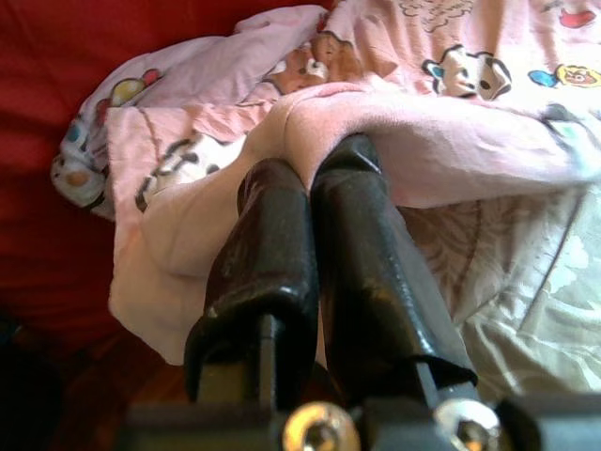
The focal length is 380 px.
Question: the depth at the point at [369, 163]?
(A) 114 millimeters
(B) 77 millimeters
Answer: B

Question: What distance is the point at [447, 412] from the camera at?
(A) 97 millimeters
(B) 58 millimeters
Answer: B

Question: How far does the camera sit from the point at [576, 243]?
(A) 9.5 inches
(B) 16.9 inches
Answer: B

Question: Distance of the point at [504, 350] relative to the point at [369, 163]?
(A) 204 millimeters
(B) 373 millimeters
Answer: B

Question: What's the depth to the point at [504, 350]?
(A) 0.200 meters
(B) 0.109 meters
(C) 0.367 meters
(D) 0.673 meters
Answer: C

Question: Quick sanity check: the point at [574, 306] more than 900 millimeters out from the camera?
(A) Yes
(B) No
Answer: B

